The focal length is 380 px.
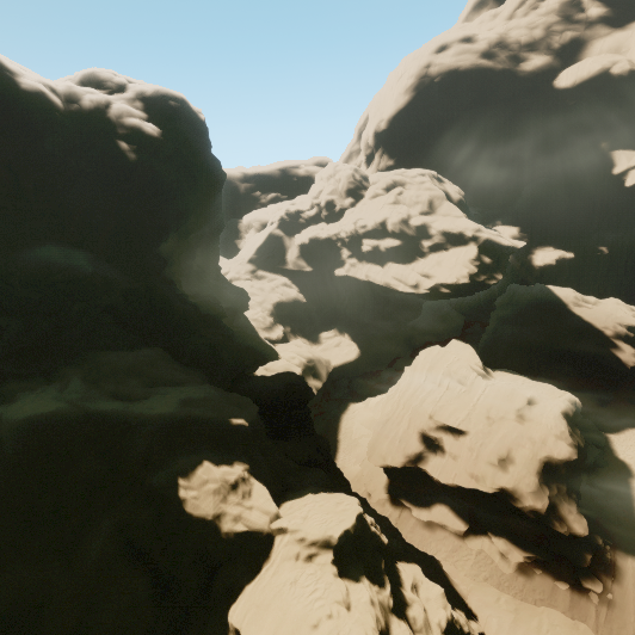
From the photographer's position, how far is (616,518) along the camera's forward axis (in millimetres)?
26669

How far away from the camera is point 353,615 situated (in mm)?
12929

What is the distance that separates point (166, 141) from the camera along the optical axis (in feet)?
103

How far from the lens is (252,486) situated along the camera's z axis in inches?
683

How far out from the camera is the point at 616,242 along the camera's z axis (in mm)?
64830

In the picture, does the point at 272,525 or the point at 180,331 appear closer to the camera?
the point at 272,525

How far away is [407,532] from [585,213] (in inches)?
2723

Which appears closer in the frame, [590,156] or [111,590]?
[111,590]

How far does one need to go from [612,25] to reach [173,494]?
111590mm

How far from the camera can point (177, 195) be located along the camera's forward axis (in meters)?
30.3

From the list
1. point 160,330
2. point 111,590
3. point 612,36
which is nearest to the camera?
point 111,590

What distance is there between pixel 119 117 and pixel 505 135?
79.0 m

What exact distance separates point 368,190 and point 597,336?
35668 millimetres

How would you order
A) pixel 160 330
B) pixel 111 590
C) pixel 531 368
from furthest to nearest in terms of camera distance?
pixel 531 368 → pixel 160 330 → pixel 111 590

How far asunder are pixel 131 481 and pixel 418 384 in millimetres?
25276

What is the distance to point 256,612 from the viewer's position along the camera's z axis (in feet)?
44.3

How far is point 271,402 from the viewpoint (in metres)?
27.8

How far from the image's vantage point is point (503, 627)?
17.5m

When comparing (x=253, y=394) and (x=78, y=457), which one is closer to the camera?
(x=78, y=457)

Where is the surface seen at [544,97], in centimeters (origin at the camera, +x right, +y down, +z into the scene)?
(4493, -4332, 7933)

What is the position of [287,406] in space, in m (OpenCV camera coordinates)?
(-2.28, 6.65, 27.95)

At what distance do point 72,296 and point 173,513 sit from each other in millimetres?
14967

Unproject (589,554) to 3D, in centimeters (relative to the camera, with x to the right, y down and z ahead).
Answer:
(1735, 1518, 2378)
